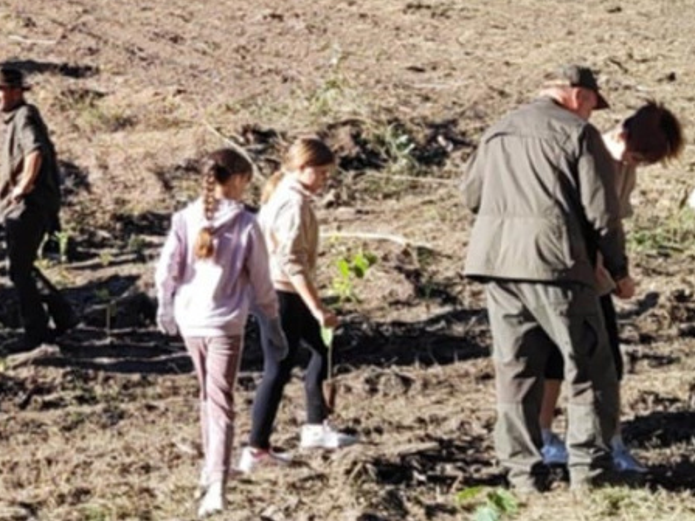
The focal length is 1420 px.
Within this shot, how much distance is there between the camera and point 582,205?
5658 millimetres

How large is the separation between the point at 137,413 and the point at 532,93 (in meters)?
9.92

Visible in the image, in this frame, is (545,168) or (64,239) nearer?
(545,168)

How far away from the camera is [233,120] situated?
50.3 ft

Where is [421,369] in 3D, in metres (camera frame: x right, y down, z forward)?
(0.45, 0.66, 8.70)

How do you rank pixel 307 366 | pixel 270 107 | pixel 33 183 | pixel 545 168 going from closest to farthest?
pixel 545 168 < pixel 307 366 < pixel 33 183 < pixel 270 107

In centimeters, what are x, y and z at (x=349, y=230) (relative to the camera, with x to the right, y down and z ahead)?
(2, -25, 1178)

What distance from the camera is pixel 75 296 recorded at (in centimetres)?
1044

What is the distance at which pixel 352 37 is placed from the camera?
2061 cm

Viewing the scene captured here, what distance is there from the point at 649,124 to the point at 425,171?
25.8 feet

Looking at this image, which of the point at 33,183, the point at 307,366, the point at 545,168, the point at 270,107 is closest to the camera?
the point at 545,168

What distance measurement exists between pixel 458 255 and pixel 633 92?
21.7 feet

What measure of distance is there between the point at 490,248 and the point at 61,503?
222cm

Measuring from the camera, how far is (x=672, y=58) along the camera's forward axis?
18624mm

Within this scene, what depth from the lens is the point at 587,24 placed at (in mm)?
21216

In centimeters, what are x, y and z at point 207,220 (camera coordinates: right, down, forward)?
(-58, -16, 589)

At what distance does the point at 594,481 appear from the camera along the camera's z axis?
582cm

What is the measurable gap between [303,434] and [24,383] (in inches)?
86.7

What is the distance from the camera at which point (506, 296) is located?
583 cm

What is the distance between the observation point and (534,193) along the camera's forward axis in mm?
5672

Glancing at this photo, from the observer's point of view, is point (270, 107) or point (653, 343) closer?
point (653, 343)

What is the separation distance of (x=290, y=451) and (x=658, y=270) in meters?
4.71

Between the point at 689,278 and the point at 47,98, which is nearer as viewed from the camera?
the point at 689,278
